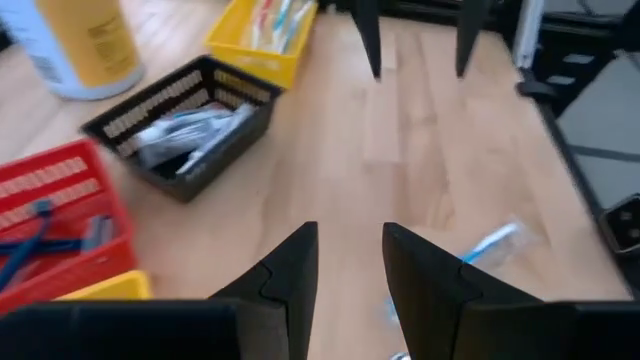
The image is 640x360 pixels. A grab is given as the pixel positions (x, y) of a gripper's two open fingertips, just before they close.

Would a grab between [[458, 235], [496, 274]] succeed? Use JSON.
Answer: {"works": true}

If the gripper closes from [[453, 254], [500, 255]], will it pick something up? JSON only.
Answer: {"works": false, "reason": "slips"}

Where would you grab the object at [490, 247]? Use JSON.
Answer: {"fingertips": [[478, 234], [500, 255]]}

